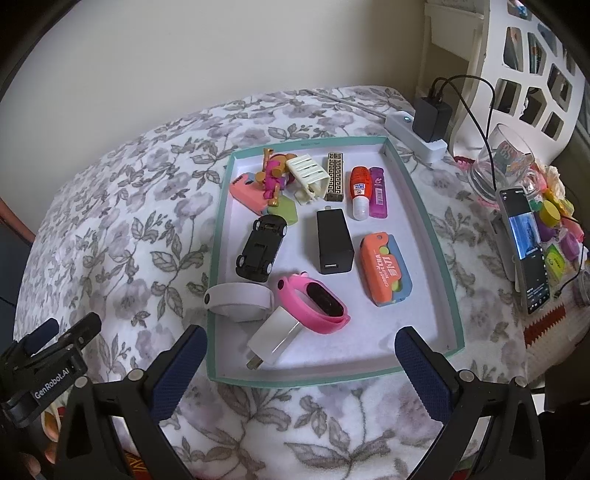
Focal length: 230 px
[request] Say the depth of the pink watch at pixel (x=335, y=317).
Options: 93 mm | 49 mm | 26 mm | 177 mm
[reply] 177 mm
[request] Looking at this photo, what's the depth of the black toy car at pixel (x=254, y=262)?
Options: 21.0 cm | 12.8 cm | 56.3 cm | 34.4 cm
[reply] 21.0 cm
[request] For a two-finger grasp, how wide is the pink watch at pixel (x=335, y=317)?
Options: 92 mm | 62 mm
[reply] 62 mm
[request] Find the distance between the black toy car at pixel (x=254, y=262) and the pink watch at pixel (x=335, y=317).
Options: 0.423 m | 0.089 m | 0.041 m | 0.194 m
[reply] 0.089 m
